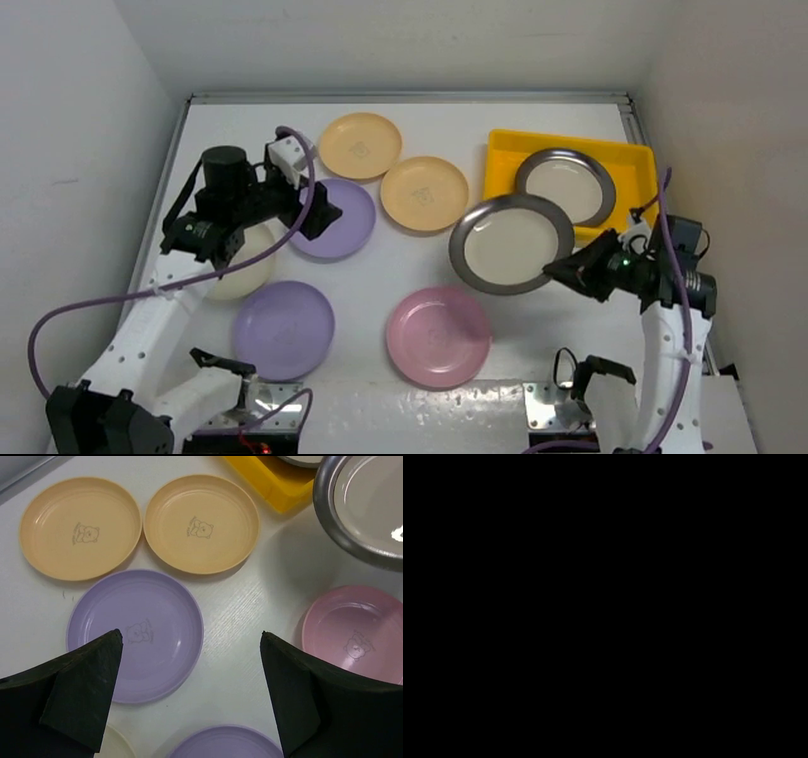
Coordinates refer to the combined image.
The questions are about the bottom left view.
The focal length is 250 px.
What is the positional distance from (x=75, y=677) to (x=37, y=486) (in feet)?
1.682

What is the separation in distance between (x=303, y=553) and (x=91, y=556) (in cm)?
36.7

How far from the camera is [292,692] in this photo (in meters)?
0.097

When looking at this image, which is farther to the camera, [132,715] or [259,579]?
[259,579]

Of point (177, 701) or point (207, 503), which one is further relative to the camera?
point (207, 503)

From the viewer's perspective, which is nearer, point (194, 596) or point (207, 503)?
point (194, 596)

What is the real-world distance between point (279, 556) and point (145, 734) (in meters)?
0.355

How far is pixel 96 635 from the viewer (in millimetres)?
375

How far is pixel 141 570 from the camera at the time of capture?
1.277ft

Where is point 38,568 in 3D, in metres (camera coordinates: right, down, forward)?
(-0.257, -0.060, 0.379)

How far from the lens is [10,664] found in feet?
1.183

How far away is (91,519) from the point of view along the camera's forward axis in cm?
43.1

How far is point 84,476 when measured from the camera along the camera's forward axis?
46.5cm

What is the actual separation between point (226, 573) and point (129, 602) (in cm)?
16.7

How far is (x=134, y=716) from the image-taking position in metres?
0.348

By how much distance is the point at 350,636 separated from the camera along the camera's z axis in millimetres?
396

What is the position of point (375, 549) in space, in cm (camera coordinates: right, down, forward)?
(20.3, -6.8, 28.9)
